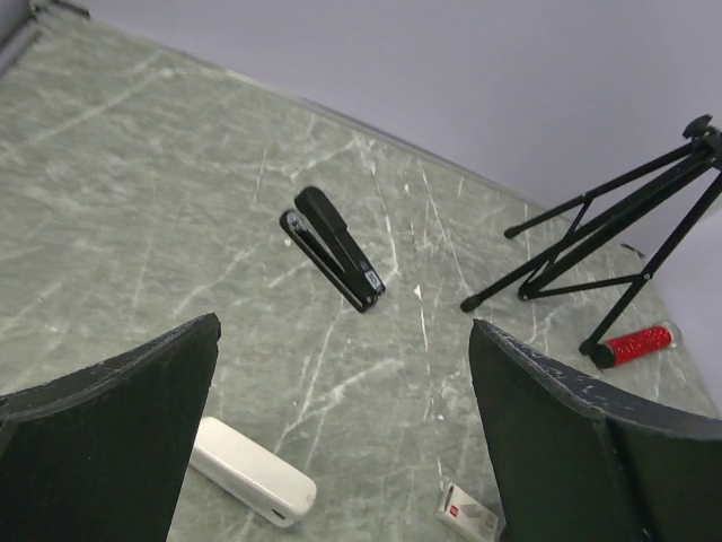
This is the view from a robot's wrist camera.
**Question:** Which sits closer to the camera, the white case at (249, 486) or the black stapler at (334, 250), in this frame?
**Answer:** That would be the white case.

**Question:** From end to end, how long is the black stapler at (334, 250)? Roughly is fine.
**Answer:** About 14cm, I think.

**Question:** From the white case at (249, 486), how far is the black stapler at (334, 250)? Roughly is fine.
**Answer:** I get 26cm.

